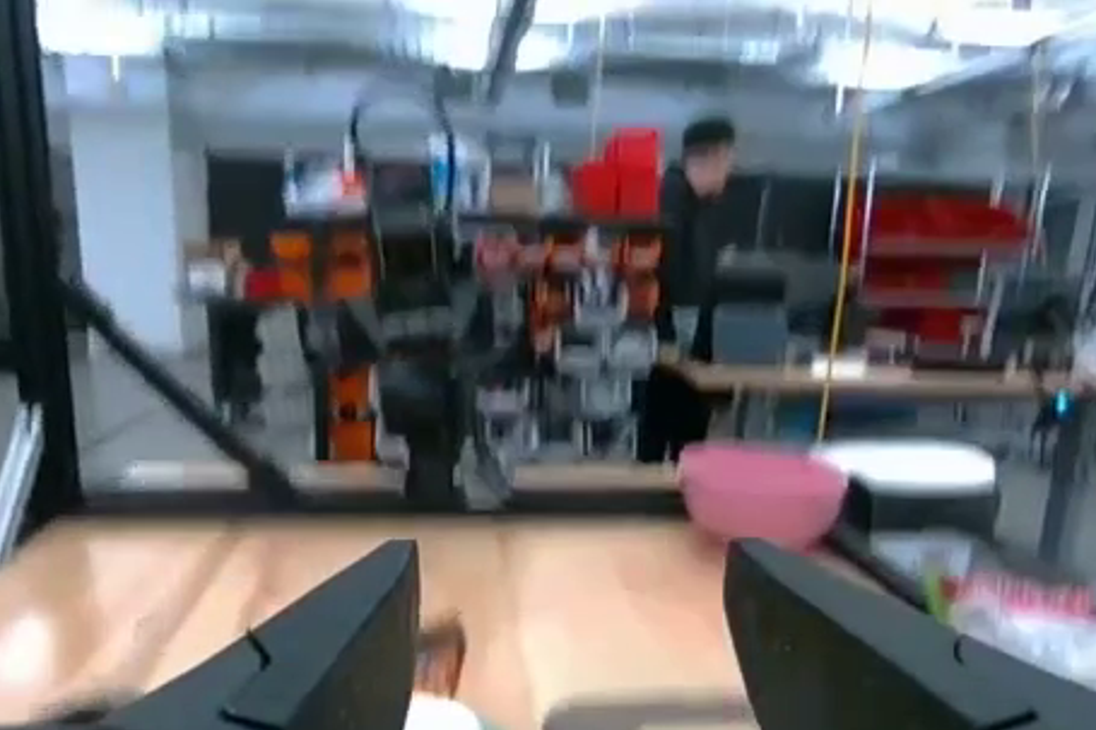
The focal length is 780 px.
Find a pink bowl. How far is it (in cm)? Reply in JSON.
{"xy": [788, 514], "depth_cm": 66.4}
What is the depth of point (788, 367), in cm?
237.5
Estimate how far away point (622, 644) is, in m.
0.535
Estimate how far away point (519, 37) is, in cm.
472.9
